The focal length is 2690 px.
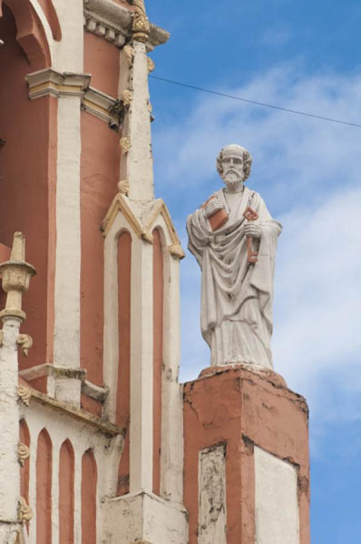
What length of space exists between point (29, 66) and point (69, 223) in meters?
1.48

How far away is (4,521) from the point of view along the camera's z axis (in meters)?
18.2

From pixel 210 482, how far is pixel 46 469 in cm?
129

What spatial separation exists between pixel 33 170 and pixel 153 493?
9.33ft

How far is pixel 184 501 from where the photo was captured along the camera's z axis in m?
20.0

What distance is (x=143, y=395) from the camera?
66.1 ft

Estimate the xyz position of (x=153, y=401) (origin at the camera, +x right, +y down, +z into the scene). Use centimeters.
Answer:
(-20, 97, 2028)

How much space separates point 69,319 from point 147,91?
2321 mm

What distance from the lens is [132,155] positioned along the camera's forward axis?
69.9 feet

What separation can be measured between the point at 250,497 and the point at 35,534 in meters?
1.70

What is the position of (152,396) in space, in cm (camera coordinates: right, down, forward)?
(-21, 94, 2025)

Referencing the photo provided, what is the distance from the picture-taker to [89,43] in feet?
71.7

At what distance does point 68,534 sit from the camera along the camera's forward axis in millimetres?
19438

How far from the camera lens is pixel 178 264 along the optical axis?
69.0ft

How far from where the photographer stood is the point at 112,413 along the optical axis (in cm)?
2025

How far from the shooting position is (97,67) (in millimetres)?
21766

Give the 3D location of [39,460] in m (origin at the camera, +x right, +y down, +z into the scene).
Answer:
(-1.02, 1.36, 19.44)

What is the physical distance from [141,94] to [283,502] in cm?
372
